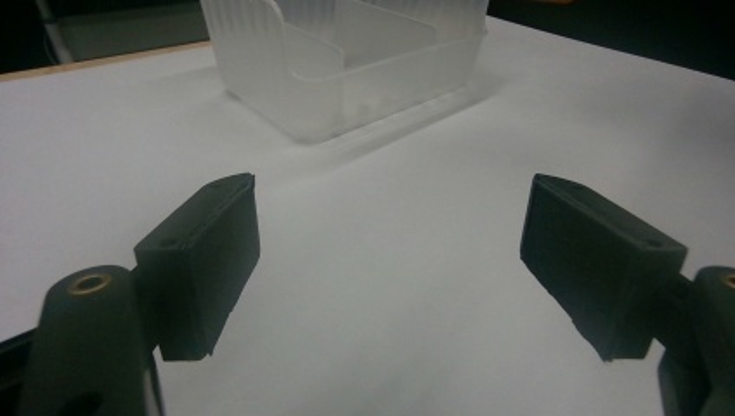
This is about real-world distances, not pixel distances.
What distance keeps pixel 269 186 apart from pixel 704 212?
0.944 feet

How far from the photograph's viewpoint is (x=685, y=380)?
62 mm

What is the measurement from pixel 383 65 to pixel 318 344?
0.664 feet

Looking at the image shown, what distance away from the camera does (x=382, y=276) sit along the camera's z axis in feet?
0.609

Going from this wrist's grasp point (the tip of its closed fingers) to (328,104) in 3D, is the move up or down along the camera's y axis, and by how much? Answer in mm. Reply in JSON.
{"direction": "up", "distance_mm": 67}

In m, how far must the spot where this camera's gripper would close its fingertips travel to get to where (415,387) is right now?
0.083

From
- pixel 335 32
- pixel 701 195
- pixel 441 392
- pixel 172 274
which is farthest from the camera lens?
pixel 335 32

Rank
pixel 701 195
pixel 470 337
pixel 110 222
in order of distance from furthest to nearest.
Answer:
pixel 701 195 > pixel 110 222 > pixel 470 337

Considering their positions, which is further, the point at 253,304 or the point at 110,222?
the point at 110,222

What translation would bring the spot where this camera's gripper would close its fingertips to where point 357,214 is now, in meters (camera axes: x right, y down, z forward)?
(-0.010, 0.008, 0.113)

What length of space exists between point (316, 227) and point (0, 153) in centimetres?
21.3

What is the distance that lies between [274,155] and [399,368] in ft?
0.559

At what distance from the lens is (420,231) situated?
214 millimetres

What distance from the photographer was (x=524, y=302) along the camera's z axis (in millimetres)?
180

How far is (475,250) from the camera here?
206 mm

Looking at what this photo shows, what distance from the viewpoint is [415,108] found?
335 mm

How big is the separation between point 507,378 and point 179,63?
405 millimetres

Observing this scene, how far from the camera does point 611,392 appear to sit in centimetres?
14.8

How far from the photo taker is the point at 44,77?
333 millimetres

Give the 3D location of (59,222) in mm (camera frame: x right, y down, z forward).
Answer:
(-162, 8, 196)

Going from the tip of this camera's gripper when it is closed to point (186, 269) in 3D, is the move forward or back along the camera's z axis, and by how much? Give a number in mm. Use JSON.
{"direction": "back", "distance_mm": 40}

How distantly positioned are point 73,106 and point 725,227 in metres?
0.474

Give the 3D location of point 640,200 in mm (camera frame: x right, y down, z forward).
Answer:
(187, -6, 256)

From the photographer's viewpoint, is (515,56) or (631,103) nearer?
(631,103)

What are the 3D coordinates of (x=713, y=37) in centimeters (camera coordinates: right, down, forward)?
(46.6, -23.1, 50.5)

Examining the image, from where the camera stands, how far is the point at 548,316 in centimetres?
17.5

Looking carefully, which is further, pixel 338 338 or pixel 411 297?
pixel 411 297
